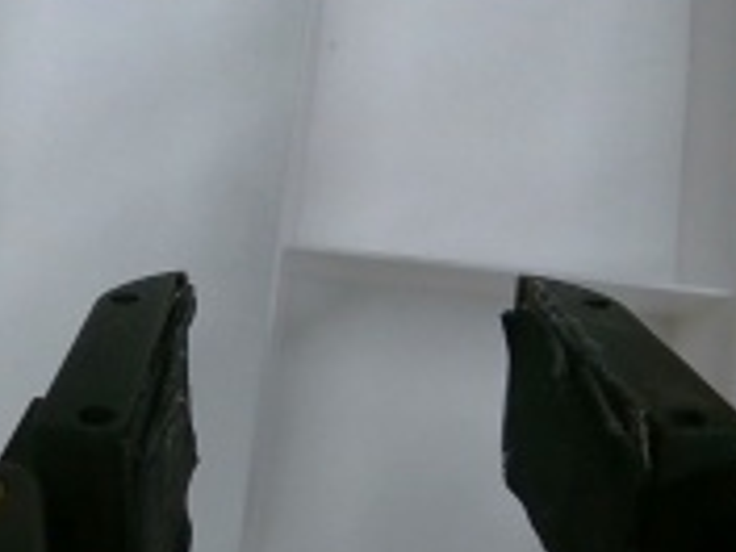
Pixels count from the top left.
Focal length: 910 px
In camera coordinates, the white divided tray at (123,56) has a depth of 7.2 in.
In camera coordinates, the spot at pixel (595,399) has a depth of 3.4 in.
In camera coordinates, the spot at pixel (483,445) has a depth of 6.9 in.
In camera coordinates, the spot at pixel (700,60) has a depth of 7.4 in.
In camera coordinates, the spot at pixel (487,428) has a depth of 6.9 in.
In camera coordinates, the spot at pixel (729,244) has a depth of 6.7 in.
